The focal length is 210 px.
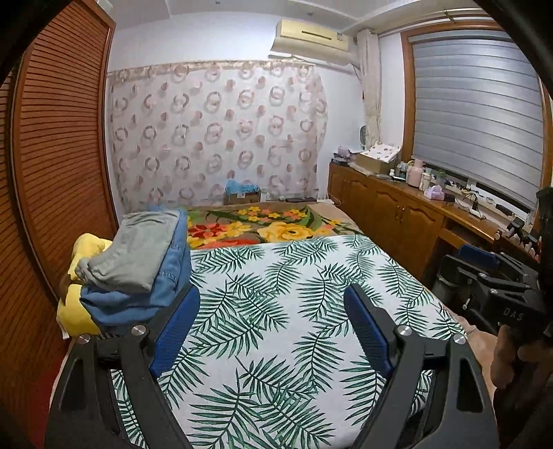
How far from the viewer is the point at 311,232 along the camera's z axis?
1.217 meters

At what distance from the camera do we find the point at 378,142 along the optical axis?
189.4 cm

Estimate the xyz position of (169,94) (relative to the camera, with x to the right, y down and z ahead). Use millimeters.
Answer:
(-967, -1316, 1565)

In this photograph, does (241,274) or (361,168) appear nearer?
(241,274)

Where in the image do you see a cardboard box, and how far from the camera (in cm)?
(242, 197), 198.6 cm

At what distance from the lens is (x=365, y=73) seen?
1.683 metres

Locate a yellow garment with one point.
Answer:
(74, 311)

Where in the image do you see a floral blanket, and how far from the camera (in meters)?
[262,224], 1.299 meters

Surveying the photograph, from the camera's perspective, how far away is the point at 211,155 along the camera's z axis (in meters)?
1.954

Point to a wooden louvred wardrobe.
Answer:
(55, 155)

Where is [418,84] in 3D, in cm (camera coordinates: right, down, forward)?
(140.0, -140.9, 129.3)

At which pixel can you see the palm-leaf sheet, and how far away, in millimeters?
[276,311], 353 millimeters

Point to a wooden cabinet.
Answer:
(397, 207)

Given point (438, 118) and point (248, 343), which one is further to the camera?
point (438, 118)

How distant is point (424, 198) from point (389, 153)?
2.246 feet

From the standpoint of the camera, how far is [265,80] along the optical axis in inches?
68.49

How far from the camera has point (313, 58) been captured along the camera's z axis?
1.700m

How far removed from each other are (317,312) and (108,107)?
8.056 ft

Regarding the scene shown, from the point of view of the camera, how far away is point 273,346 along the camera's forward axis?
284mm

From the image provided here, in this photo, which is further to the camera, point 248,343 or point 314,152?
point 314,152

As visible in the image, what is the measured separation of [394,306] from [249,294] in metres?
0.287

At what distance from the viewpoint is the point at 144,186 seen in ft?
6.176

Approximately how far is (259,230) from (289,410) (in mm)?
1056
